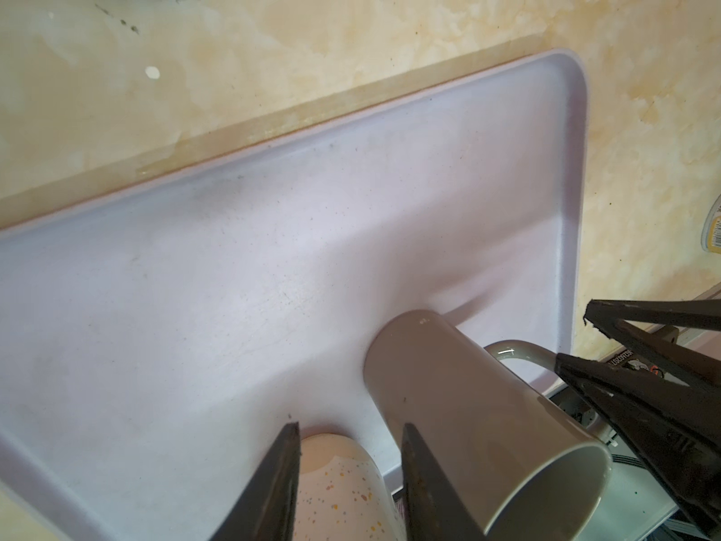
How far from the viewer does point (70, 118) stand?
11.8 centimetres

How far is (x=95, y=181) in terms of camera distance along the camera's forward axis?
0.420 feet

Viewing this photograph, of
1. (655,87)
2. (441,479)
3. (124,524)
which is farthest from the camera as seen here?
(655,87)

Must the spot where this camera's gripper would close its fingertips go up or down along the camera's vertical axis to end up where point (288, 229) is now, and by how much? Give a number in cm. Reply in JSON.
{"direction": "up", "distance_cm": 7.0}

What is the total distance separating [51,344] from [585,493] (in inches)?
10.73

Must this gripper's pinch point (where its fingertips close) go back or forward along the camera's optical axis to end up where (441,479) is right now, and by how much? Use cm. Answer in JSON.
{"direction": "back", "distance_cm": 2.4}

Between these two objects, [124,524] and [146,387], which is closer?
[146,387]

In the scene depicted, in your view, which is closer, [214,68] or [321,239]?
[214,68]

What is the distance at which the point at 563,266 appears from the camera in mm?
264

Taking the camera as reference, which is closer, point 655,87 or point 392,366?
point 392,366

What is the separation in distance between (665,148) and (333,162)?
307 millimetres

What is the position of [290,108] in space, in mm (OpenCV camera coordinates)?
(-35, -76, 149)

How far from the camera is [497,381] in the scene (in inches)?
6.26

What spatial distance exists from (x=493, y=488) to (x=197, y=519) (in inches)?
7.80

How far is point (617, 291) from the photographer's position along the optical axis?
32.0 cm

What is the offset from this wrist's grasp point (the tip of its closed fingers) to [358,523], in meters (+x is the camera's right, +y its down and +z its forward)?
(0.003, 0.076, 0.067)

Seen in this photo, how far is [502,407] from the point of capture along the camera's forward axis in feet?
0.477

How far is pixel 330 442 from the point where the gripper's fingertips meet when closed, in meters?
0.132

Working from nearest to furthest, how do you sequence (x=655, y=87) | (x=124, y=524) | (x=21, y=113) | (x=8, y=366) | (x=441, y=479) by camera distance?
(x=441, y=479), (x=21, y=113), (x=8, y=366), (x=124, y=524), (x=655, y=87)

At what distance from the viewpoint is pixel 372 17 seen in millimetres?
150

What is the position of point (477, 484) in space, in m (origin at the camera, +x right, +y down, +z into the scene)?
(0.049, 0.084, 0.131)

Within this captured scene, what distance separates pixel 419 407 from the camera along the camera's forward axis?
0.166 meters

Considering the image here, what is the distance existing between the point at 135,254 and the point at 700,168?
47.3 cm

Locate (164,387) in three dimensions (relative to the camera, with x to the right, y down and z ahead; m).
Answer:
(-0.110, 0.061, 0.167)

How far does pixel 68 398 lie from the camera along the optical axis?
0.149 metres

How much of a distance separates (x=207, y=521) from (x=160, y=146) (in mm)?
229

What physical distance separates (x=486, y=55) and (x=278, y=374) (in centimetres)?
22.2
